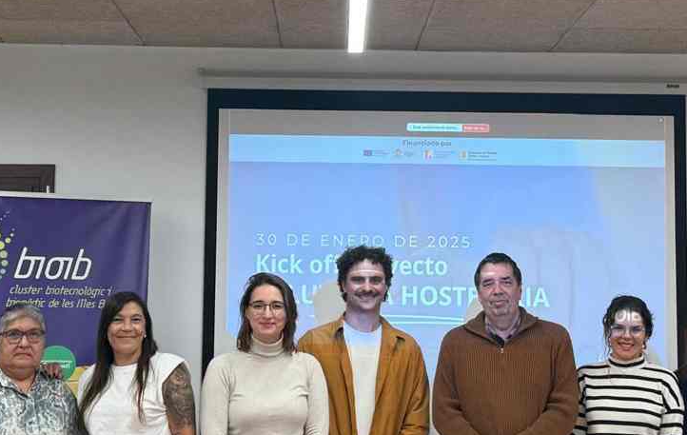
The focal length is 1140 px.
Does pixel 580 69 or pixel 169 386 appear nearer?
pixel 169 386

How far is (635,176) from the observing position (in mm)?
5445

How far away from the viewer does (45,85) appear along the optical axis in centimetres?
554

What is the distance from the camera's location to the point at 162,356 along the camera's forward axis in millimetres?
4165

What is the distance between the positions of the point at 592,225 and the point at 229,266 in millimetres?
1727

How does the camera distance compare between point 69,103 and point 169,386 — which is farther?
point 69,103

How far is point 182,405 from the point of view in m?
4.06

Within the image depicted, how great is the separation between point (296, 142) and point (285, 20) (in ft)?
2.23

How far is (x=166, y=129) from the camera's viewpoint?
551 centimetres

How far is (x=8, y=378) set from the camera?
380 cm

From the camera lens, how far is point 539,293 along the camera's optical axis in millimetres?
5347

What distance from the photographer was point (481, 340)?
4406mm

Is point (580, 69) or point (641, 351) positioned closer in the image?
point (641, 351)

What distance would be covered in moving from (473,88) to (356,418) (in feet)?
6.16

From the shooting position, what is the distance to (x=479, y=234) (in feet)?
17.7

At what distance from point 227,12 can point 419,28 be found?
0.85m

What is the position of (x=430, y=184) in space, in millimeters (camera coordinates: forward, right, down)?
(5433, 415, -158)

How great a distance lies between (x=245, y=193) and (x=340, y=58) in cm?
81

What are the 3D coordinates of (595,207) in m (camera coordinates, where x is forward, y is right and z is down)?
(5.42, 1.20, -0.05)

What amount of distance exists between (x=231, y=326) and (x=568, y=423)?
1777 millimetres

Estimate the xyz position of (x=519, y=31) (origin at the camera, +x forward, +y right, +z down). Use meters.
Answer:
(5.10, 0.79, -0.83)
